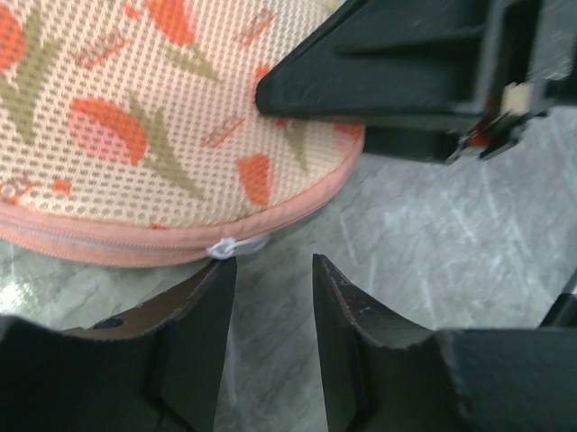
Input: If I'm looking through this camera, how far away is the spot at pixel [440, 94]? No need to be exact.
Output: ~0.11 m
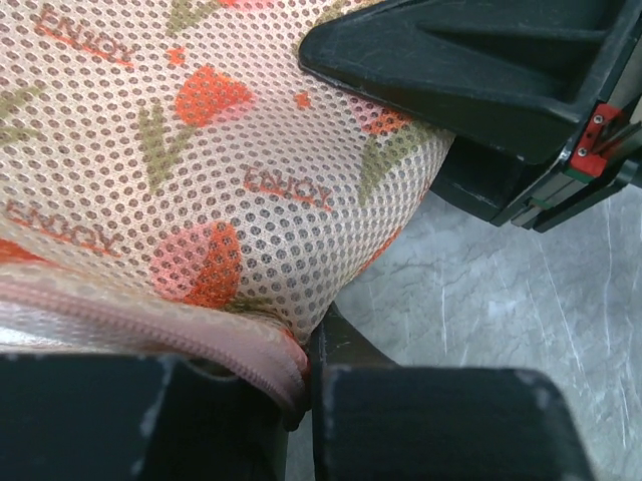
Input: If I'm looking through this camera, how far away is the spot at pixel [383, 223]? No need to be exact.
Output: ~0.11 m
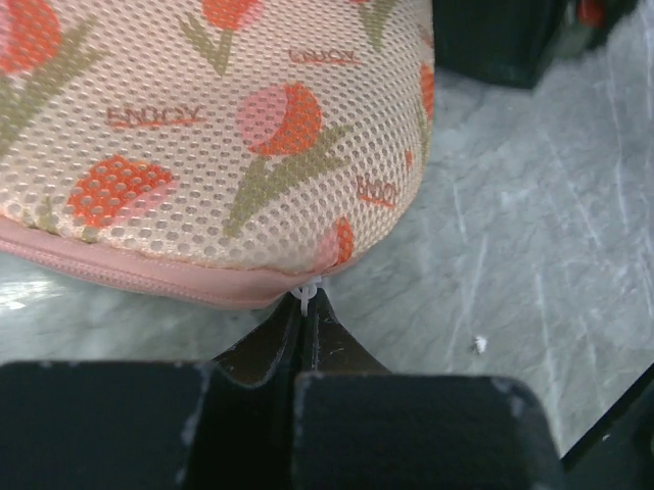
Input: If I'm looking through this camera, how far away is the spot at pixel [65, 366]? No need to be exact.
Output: ~0.03 m
